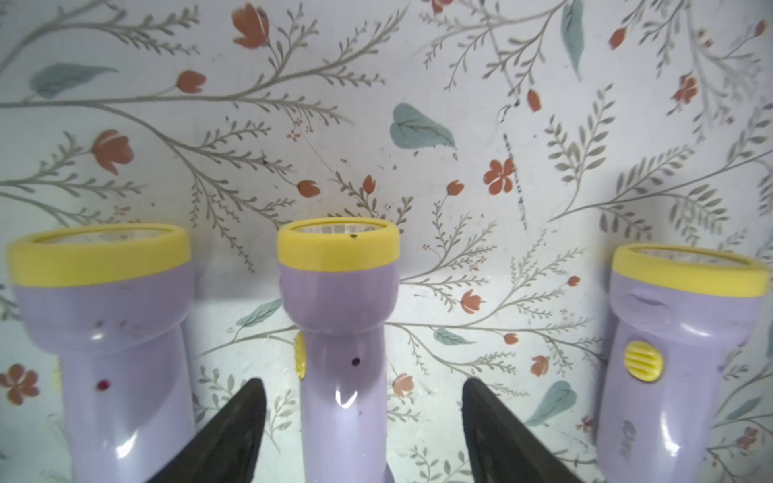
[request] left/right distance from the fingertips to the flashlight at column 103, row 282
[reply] left: 0.079 metres
